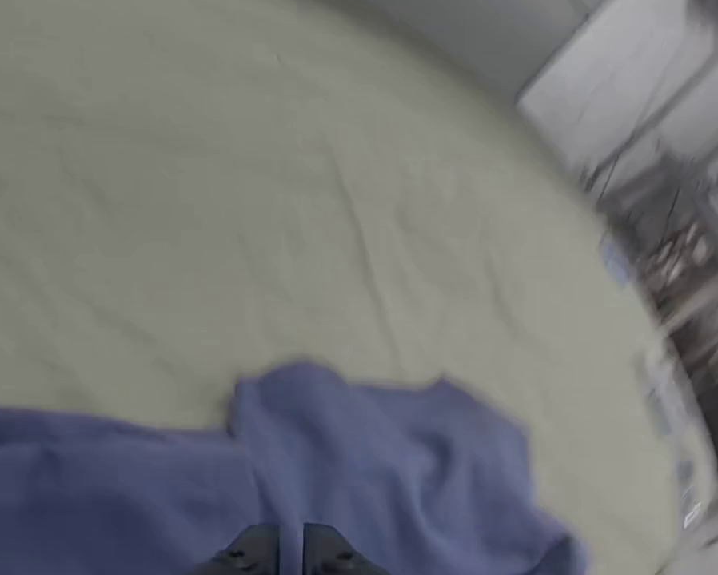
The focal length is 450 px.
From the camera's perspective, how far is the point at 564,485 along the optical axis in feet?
1.100

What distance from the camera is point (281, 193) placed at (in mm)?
303

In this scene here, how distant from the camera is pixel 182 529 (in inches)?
5.57

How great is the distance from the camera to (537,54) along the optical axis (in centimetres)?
168.8

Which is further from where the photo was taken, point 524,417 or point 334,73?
point 334,73

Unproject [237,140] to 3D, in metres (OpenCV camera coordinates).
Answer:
(-0.084, -0.107, 0.307)

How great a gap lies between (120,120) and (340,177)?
0.173 metres

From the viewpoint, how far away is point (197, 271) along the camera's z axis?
0.740 ft

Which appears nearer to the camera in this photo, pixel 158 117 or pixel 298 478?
pixel 298 478

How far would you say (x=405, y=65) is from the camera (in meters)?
0.702

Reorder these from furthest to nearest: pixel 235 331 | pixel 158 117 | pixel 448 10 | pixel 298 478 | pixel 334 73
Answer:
pixel 448 10 > pixel 334 73 > pixel 158 117 > pixel 235 331 > pixel 298 478

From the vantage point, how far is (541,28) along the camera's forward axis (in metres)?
1.576

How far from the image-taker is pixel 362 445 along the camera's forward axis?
8.37 inches

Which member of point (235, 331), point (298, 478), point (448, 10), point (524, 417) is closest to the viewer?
point (298, 478)

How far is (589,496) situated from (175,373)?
37.2 centimetres

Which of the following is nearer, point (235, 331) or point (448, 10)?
point (235, 331)

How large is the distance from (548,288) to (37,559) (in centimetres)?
54.2

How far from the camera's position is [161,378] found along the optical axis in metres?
0.182

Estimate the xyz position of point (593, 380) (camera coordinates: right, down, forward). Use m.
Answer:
(0.277, 0.101, 0.483)

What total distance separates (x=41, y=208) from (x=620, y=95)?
103.44 inches

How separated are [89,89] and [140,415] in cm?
22.1

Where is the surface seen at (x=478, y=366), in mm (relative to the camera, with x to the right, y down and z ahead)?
(93, 59, 339)

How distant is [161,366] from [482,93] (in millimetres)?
1016
